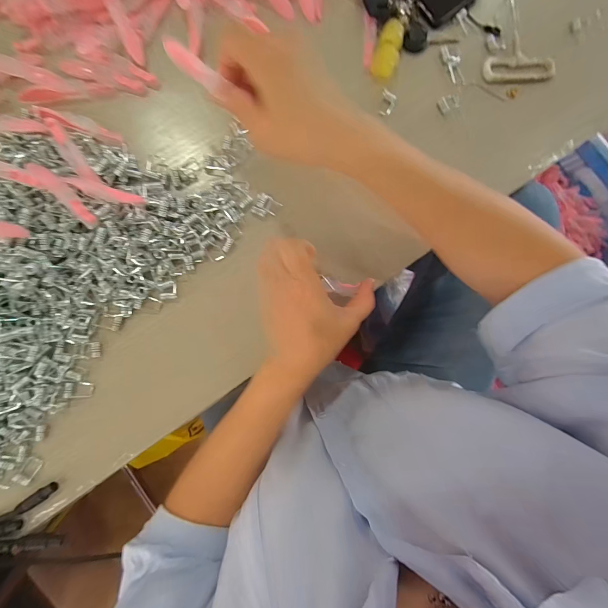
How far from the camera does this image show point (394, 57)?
0.32 meters

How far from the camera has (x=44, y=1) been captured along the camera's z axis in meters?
0.27

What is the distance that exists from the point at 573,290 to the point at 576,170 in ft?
2.80

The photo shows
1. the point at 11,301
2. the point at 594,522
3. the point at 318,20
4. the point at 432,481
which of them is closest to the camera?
the point at 594,522

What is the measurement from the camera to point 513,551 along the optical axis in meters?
0.17

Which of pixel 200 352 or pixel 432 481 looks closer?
pixel 432 481

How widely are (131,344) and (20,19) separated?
1.008ft

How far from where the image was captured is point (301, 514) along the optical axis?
20.8 centimetres

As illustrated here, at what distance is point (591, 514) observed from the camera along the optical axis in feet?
0.53

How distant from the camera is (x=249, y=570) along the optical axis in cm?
19.5

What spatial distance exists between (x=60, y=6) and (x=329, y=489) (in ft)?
1.53

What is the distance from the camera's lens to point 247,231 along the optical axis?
0.30 meters

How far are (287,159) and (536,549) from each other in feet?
0.91

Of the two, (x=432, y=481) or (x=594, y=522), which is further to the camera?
(x=432, y=481)

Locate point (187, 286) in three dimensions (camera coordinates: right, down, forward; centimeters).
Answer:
(-11.1, -1.7, 29.8)

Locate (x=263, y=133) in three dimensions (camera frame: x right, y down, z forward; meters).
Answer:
(-0.028, -0.119, 0.217)

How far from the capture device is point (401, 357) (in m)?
0.45

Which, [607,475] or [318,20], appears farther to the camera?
[318,20]

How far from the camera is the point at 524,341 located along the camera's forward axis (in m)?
0.24

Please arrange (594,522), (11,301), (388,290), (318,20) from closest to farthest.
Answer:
(594,522), (11,301), (318,20), (388,290)

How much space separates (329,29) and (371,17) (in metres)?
0.04

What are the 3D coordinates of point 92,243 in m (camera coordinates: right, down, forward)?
(-0.185, -0.053, 0.273)

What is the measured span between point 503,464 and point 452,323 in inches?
8.25
